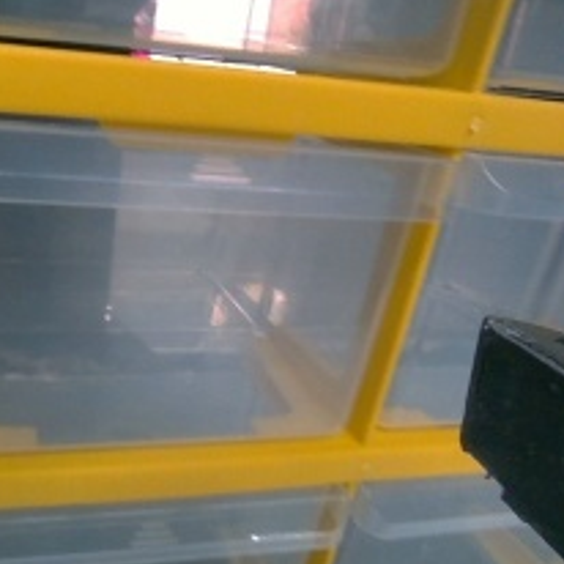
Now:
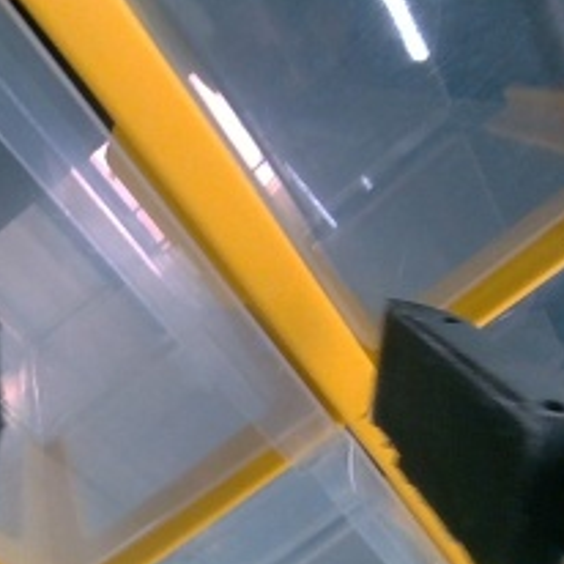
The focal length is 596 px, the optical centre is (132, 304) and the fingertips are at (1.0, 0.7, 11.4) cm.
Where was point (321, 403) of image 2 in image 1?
[427, 152]
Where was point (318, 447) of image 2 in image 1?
[450, 186]
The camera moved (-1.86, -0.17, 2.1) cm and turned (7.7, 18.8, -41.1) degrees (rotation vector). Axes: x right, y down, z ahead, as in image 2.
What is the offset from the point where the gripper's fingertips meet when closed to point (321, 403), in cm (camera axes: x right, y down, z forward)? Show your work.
Same point in image 1: (427, 152)
Lens distortion: small
Corrected for the turn = (427, 152) rotated by (-7.7, -18.8, 41.1) degrees = (221, 382)
Shift in x = 221 - 321 = -100 px
Pixels from centre = 221 - 132 = 89 px
Depth = (focal length × move right - pixels from centre × move ahead) / shift = (596 × (-1.86) - 89 × 2.1) / (-100) = (-1108.56 - 186.9) / (-100) = -1295.46 / (-100) = 13.0 cm
Right of the camera = (x - centre x) × depth / focal length = (321 - 132) × 13.0 / 596 = 4.1 cm
Down from the camera = (y - centre y) × depth / focal length = (403 - 304) × 13.0 / 596 = 2.2 cm
From the fingertips = (right, down, depth) - fingertips = (4.1, 2.2, 13.0) - (1.0, 0.7, 11.4) = (3.1, 1.5, 1.6) cm
Is that point where the fingertips would close? no
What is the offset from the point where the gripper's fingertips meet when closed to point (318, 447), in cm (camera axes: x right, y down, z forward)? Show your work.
Same point in image 1: (450, 186)
Lens distortion: small
Corrected for the turn = (450, 186) rotated by (-7.7, -18.8, 41.1) degrees = (217, 419)
Shift in x = 217 - 318 = -101 px
Pixels from centre = 217 - 132 = 85 px
Depth = (focal length × move right - pixels from centre × move ahead) / shift = (596 × (-1.86) - 85 × 2.1) / (-101) = (-1108.56 - 178.5) / (-101) = -1287.06 / (-101) = 12.7 cm
Right of the camera = (x - centre x) × depth / focal length = (318 - 132) × 12.7 / 596 = 4.0 cm
Down from the camera = (y - centre y) × depth / focal length = (447 - 304) × 12.7 / 596 = 3.0 cm
From the fingertips = (right, down, depth) - fingertips = (4.0, 3.0, 12.7) - (1.0, 0.7, 11.4) = (3.0, 2.3, 1.3) cm
Is that point where the fingertips would close? no
